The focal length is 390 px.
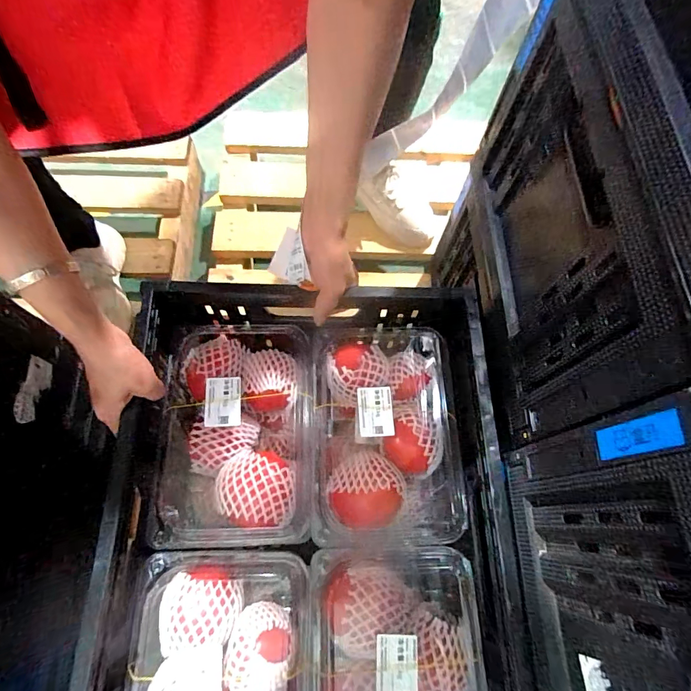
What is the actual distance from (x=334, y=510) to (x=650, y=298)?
0.346 metres

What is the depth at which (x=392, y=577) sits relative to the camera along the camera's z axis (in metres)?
0.407

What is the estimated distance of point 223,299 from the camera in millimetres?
513

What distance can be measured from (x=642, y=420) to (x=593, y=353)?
7.7 cm

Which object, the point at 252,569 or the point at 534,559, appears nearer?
the point at 534,559

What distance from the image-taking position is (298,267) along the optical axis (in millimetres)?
445

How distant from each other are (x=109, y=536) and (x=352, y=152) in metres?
0.422

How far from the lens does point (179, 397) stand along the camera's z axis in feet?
1.614

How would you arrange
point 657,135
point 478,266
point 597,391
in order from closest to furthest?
point 657,135
point 597,391
point 478,266

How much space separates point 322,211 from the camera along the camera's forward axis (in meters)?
0.409

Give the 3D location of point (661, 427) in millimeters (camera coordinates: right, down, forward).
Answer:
(177, 48, 217)

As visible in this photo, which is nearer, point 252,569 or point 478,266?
point 252,569

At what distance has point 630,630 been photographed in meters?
0.237

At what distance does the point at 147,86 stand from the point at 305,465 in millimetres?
427

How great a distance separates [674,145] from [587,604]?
0.312 m

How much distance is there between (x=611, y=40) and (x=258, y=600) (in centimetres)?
56.7

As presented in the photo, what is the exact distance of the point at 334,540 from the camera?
412mm

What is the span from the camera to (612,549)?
0.254m

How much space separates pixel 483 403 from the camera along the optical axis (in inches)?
16.69

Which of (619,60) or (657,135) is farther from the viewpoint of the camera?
(619,60)

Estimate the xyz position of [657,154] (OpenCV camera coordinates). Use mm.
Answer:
(189, -114, 252)

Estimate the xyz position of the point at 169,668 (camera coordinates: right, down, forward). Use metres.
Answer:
(-0.171, 0.315, 0.347)

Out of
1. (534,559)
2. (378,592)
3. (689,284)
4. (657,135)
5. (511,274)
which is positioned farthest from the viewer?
(511,274)
